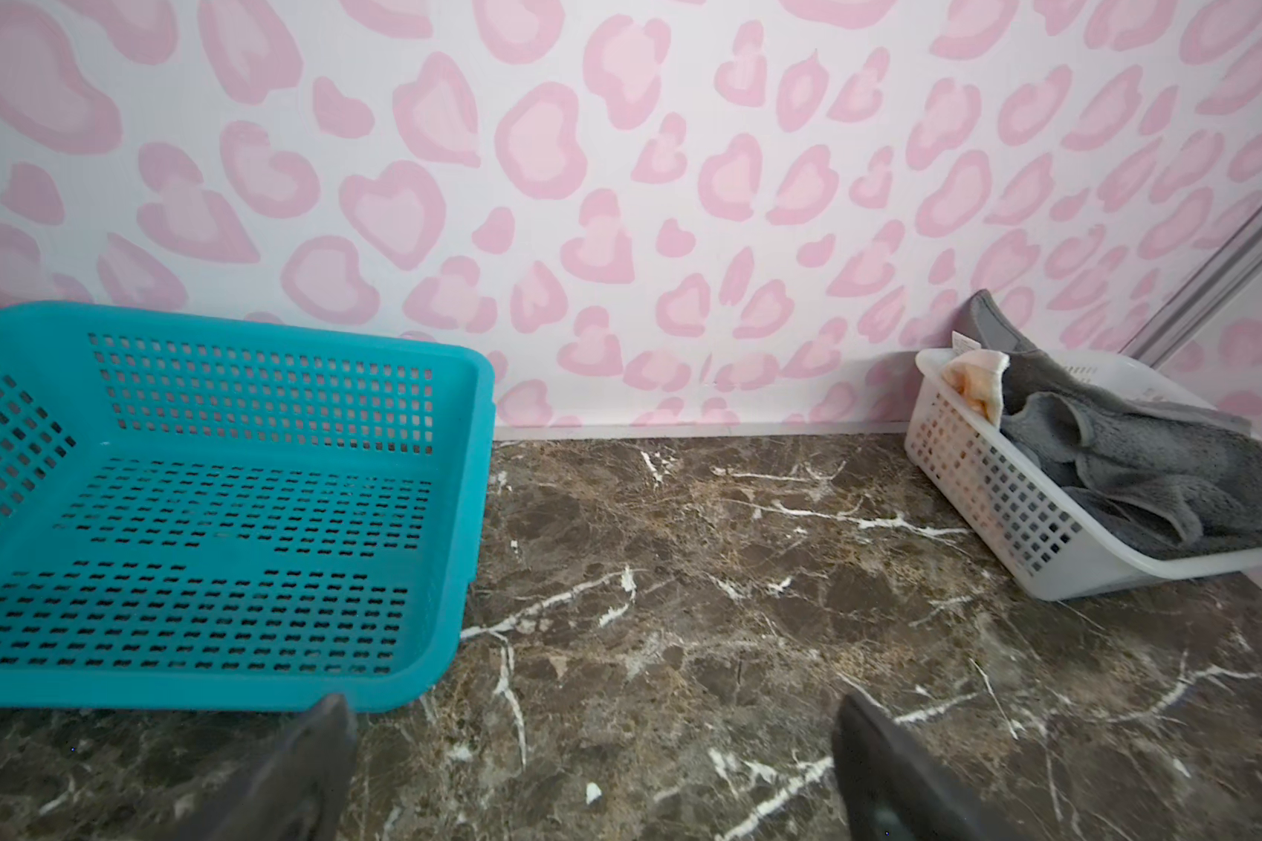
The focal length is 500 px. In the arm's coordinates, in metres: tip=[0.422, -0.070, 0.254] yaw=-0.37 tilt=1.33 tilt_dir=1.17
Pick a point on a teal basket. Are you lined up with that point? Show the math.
Teal basket: pixel (187, 501)
Where the gripper would land if it went straight down: below the picture
Gap right in the picture ≈ -0.273 m
Gap up in the picture ≈ 0.228 m
Picture right, in the arm's axes = (cos(yaw), sin(yaw)) = (cos(-0.37), sin(-0.37)) = (0.932, -0.362)
Picture up, in the arm's axes = (-sin(yaw), cos(yaw)) = (0.362, 0.932)
Move = gap right · picture right + gap up · picture up = -0.273 · (0.932, -0.362) + 0.228 · (0.362, 0.932) = (-0.172, 0.311) m
New position = tip + move = (0.422, -0.070) + (-0.172, 0.311) = (0.250, 0.241) m
Length of the move = √((-0.172)² + 0.311²) = 0.355 m
Lined up (within 0.02 m)? 0.355 ≥ 0.02, so no
